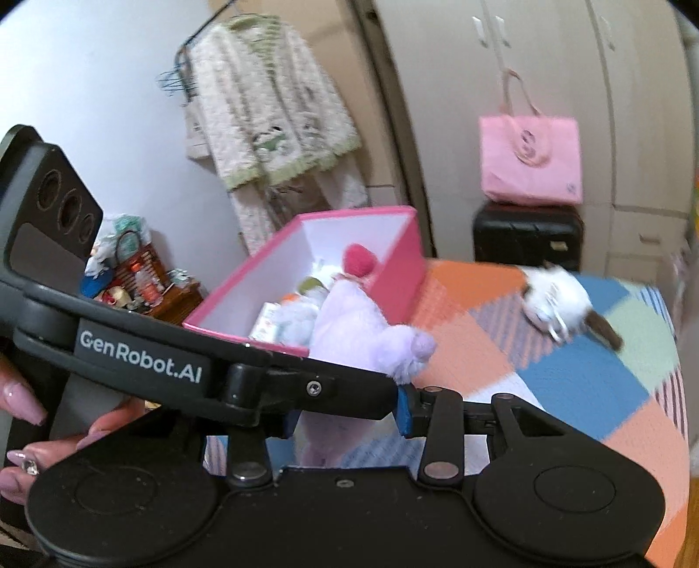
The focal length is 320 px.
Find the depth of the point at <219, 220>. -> It's 60.9 inches away.
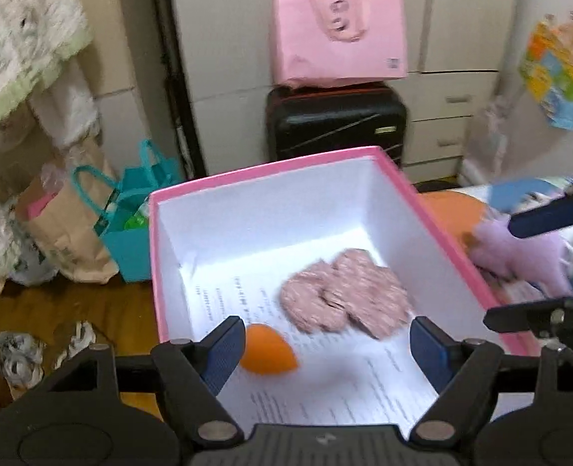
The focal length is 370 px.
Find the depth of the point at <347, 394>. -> It's 11.0 inches away.
